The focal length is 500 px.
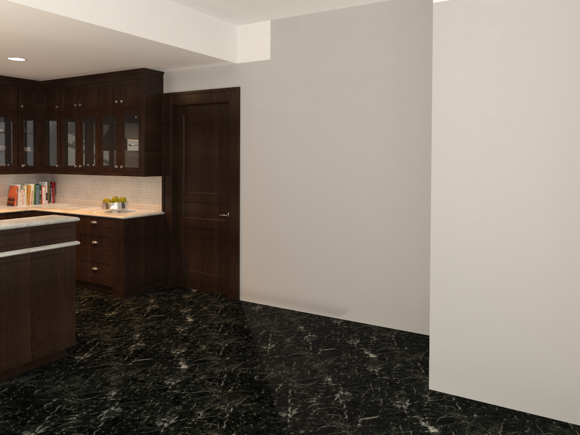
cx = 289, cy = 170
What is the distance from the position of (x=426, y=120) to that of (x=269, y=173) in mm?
1726

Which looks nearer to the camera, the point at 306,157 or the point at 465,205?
the point at 465,205

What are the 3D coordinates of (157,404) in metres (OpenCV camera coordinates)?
(-0.84, 1.48, 3.15)

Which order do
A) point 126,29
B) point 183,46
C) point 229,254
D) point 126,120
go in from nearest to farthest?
point 126,29 → point 183,46 → point 229,254 → point 126,120

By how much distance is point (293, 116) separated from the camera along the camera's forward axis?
509 centimetres

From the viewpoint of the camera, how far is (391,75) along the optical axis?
455cm

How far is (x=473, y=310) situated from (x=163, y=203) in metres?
3.93

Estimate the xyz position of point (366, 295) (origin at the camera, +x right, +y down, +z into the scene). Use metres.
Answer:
(0.72, 1.18, 4.71)

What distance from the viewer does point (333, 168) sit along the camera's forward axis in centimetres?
487

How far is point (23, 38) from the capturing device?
4372 mm

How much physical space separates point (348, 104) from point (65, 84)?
3.93 meters

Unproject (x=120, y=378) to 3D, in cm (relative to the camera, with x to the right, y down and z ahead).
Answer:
(-120, 146, 352)

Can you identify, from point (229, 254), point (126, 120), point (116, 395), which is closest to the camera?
point (116, 395)

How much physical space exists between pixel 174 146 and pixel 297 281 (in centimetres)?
223

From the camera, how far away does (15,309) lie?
3.47 meters

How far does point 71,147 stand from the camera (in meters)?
6.48

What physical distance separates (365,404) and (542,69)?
2.33 metres

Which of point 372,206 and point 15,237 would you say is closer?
point 15,237

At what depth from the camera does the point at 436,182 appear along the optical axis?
3.33m

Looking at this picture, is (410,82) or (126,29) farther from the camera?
(410,82)

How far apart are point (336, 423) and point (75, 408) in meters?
1.61

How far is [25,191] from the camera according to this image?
6734 millimetres

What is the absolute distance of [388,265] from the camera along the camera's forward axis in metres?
4.60
